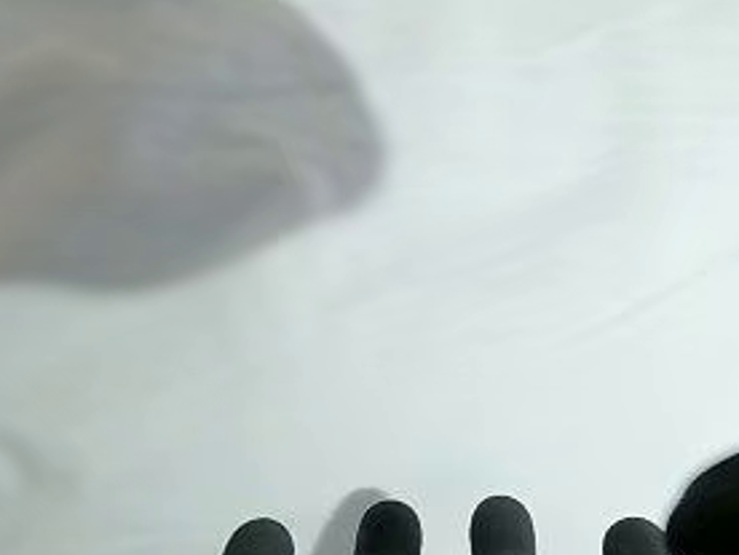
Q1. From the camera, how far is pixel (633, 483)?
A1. 23.7cm

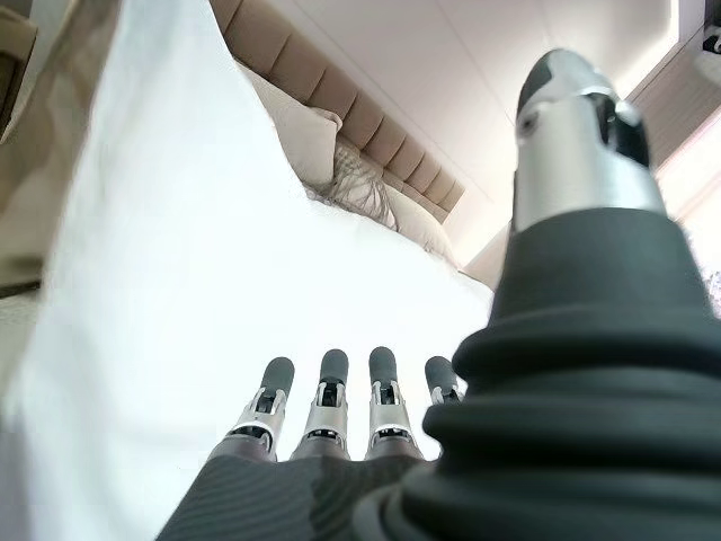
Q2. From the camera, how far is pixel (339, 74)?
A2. 147.6cm

